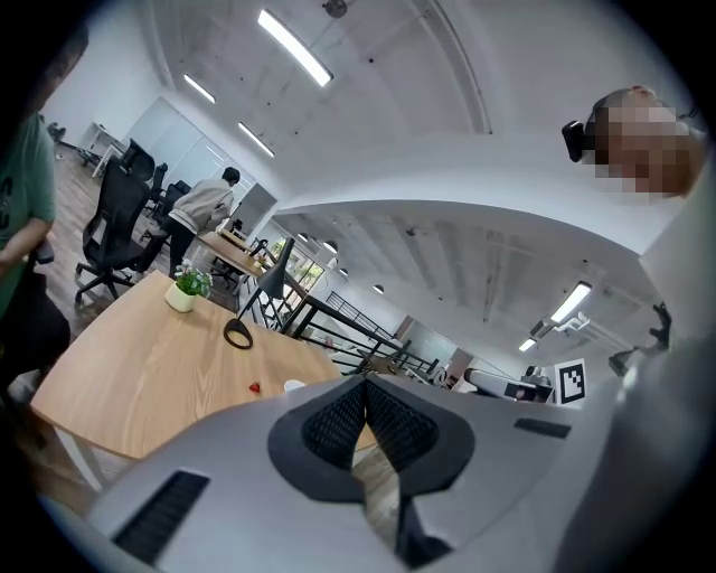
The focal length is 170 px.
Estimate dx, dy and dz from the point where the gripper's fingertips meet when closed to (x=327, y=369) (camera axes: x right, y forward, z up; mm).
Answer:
(-212, 885, -462)

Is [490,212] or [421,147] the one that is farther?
[421,147]

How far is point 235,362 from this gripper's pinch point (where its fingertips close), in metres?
0.660

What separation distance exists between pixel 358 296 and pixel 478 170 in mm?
6742

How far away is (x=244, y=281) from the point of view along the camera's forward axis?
2.940m

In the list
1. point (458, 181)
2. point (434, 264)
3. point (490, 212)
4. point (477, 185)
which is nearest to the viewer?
point (490, 212)

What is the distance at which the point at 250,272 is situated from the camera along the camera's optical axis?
1.870 meters

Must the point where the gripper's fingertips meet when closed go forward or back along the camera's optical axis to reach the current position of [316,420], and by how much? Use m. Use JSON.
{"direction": "back", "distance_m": 0.050}

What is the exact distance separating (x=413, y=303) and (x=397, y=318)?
3.452 feet

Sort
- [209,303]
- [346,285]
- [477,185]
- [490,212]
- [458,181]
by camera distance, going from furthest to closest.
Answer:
[346,285], [458,181], [477,185], [490,212], [209,303]

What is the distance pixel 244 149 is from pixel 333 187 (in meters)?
3.473

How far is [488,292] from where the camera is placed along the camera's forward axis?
12.140 feet

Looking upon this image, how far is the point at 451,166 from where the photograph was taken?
4.263 feet

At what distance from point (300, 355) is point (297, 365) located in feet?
0.426

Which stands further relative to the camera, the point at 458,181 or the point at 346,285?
the point at 346,285

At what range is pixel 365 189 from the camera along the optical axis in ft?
6.416

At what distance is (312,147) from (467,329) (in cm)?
722.8

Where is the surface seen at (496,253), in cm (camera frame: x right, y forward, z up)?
(250.6, 258.9, 63.8)

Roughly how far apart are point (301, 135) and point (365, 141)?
6.269 feet

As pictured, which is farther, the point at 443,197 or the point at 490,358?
the point at 490,358

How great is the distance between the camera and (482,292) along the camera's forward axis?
12.722 ft

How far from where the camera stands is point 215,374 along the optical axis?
39.9 centimetres

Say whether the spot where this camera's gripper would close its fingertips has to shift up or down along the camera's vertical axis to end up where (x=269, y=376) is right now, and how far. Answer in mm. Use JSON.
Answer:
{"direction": "down", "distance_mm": 300}

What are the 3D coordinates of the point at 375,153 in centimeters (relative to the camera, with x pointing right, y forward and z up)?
(28.8, 263.0, 247.3)

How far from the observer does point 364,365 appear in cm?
253.0

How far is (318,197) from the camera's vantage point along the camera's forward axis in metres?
2.969

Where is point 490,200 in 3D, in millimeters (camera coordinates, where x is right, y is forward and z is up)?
(828, 844, 553)
